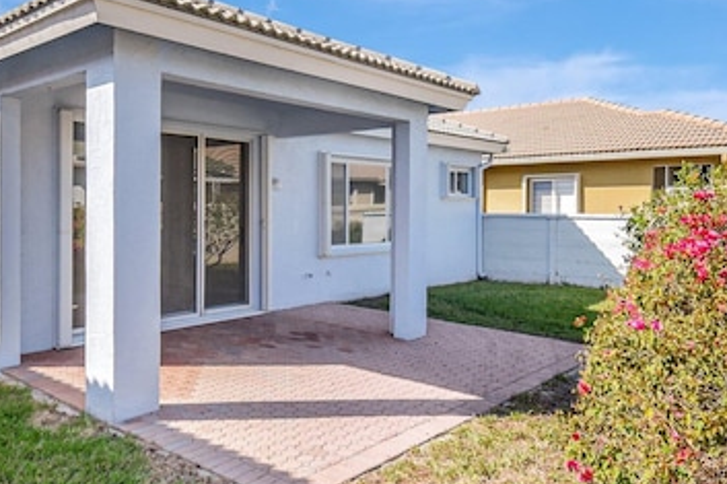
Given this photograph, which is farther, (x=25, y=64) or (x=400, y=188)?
(x=400, y=188)

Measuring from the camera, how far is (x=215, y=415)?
6722 millimetres

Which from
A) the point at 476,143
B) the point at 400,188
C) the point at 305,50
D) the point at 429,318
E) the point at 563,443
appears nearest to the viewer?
the point at 563,443

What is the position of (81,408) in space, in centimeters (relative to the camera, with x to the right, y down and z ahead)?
(-298, 176, 669)

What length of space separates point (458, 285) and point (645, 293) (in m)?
13.5

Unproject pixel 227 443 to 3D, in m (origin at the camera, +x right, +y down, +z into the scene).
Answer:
(-1.26, 1.86, 5.96)

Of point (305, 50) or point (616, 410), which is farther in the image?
point (305, 50)

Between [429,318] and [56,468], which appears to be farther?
[429,318]

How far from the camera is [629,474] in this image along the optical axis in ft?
12.2

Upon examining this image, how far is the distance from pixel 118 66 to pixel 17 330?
411 centimetres

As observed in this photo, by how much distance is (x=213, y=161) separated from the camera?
11641 mm

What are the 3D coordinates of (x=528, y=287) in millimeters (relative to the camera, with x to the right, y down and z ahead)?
(4344, 1214, 17889)

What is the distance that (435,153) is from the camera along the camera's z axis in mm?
17155

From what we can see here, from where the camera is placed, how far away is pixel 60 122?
894cm

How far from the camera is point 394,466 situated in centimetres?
565

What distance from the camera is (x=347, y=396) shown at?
7585mm

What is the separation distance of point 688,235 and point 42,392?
6673mm

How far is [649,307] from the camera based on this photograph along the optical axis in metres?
4.35

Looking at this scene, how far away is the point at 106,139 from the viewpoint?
6202 mm

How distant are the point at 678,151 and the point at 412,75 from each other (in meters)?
15.2

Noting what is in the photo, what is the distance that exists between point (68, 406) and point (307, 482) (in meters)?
3.11

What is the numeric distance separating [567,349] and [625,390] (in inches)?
272

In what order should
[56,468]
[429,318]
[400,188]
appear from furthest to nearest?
1. [429,318]
2. [400,188]
3. [56,468]
